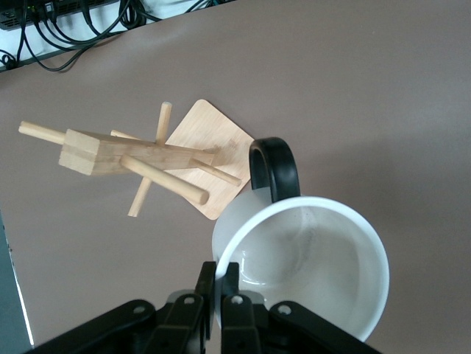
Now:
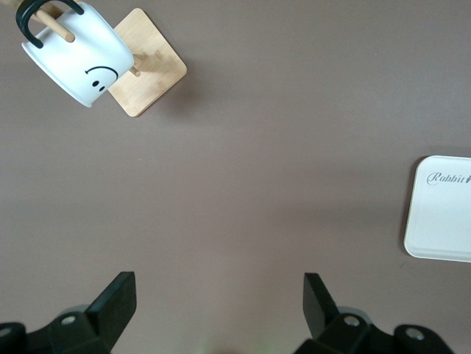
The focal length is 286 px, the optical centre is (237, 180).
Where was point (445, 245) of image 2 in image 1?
out of view
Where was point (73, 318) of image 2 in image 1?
on the gripper
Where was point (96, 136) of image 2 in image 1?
[174, 248]
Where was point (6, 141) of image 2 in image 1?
[79, 271]
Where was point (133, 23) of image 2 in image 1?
[198, 117]
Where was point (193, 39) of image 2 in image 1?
[268, 118]
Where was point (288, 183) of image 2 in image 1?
[422, 262]
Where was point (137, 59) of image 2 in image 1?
[209, 154]
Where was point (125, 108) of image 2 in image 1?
[204, 212]
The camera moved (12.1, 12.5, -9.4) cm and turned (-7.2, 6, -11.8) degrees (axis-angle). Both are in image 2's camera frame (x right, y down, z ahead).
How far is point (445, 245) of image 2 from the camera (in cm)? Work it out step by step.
In image 1: out of view, so can't triangulate
Estimated depth ≈ 60.7 cm
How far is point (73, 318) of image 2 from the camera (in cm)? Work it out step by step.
In image 1: it moves with the camera, so can't triangulate
Estimated depth ≈ 10.6 cm
